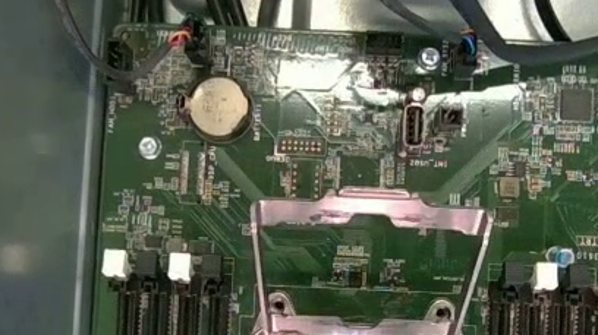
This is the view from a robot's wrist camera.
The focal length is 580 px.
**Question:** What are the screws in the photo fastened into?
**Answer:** The screws are fastened into the circuit board and the metal bracket on it.

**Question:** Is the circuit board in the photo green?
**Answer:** Yes, it is green.

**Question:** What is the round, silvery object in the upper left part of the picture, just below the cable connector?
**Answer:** It is a coin cell battery.

**Question:** In this image, is the coin battery @ (220, 106) narrower than 3.7 cm?
**Answer:** Yes.

